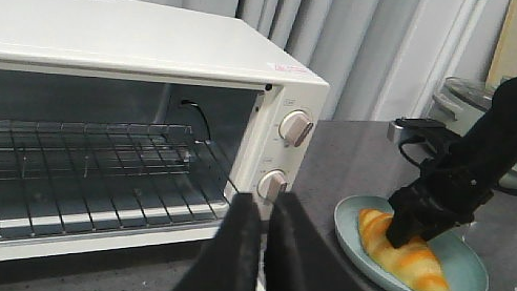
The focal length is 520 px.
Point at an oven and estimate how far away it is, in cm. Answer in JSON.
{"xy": [102, 124], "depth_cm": 60.4}
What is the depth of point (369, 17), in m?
0.97
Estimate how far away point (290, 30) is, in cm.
91.7
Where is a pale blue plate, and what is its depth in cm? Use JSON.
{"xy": [463, 269], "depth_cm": 67.7}
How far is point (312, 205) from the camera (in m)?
0.71
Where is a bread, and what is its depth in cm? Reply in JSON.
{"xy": [412, 262], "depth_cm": 60.6}
